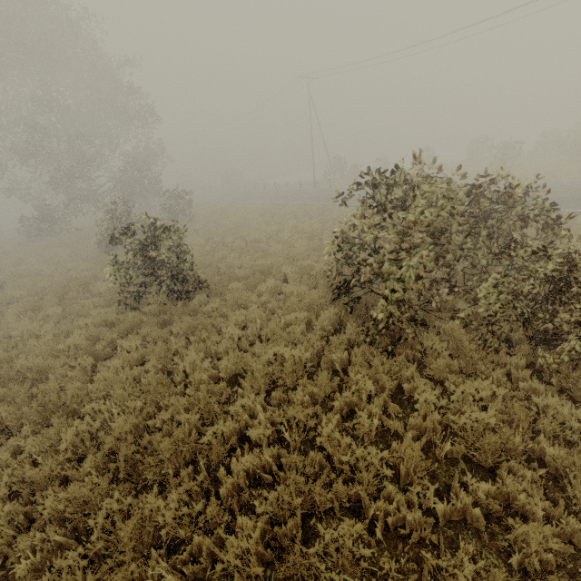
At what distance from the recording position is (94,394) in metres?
5.72

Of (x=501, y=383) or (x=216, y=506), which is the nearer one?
(x=216, y=506)

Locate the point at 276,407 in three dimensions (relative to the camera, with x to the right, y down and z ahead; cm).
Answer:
(-26, 212, 529)

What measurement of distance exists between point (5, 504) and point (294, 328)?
5.52 meters

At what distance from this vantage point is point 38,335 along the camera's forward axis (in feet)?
29.6

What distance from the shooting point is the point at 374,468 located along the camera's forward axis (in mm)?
3680

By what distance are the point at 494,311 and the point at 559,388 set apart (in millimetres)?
1512

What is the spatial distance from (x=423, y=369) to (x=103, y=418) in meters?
6.14

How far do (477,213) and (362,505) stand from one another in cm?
650

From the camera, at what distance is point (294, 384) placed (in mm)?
5676

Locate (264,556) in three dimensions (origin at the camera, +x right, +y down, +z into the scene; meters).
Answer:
(-0.29, 3.00, 3.27)

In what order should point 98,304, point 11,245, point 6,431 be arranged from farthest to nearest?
point 11,245 > point 98,304 > point 6,431

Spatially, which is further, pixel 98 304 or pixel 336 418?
pixel 98 304

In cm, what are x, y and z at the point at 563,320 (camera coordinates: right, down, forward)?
(437, 47, 465)

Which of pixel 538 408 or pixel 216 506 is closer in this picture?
pixel 216 506

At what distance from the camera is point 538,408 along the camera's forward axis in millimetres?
4523

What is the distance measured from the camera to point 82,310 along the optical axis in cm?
964

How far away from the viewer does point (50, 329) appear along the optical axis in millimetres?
8961

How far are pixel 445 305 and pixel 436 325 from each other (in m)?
0.90

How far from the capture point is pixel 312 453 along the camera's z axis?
4.11 meters

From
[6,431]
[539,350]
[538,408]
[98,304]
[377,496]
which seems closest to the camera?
[377,496]

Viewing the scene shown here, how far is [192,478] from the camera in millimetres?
4340
